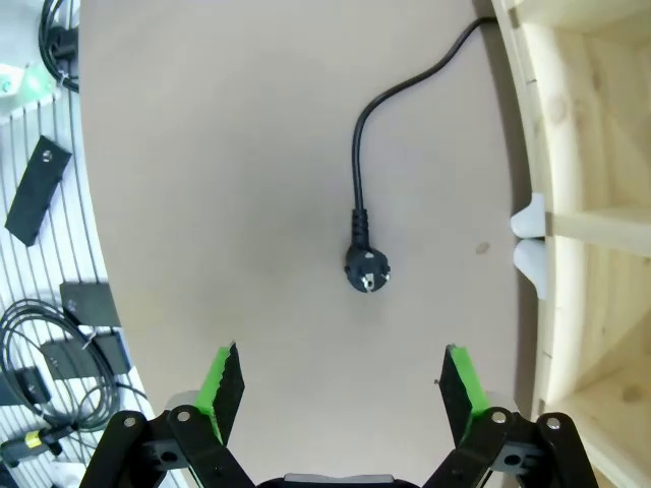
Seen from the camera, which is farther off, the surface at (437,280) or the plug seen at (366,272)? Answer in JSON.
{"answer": "surface at (437,280)"}

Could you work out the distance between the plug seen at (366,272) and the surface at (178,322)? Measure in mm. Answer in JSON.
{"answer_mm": 175}

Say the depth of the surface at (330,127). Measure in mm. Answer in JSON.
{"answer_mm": 304}

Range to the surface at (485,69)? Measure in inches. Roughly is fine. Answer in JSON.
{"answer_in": 12}

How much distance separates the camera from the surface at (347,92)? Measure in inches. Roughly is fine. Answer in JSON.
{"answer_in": 12}

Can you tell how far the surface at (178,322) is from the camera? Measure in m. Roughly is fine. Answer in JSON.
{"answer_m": 0.31}

